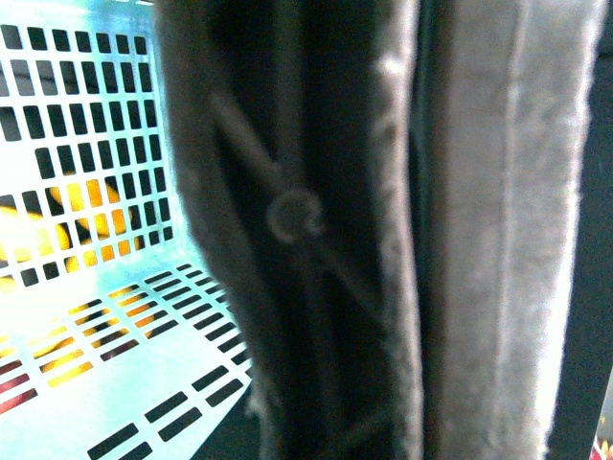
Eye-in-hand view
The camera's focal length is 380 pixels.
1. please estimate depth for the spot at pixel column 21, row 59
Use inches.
9.0
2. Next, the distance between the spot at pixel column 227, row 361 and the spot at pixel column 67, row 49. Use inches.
9.1
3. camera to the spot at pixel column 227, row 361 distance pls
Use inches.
9.3
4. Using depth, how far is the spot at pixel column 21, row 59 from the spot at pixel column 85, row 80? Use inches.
1.4
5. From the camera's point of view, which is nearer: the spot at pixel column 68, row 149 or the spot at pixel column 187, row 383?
spot at pixel column 187, row 383
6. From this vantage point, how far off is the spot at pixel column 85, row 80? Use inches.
10.1
